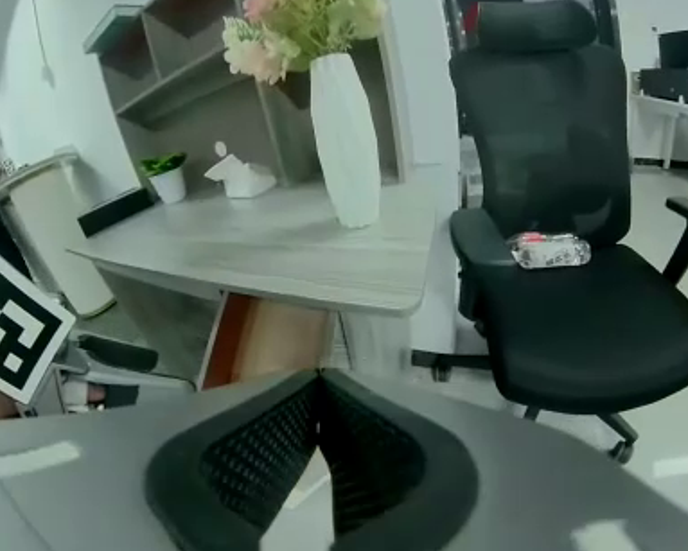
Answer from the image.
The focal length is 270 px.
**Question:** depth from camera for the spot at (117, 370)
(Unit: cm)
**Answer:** 16.2 cm.

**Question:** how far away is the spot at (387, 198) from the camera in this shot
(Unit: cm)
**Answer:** 41.5 cm.

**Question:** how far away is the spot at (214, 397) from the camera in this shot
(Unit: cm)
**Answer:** 8.2 cm.

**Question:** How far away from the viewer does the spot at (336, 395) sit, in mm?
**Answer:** 99 mm.

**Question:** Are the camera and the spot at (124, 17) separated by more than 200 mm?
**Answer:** Yes.

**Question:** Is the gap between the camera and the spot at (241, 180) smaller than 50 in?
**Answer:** Yes.

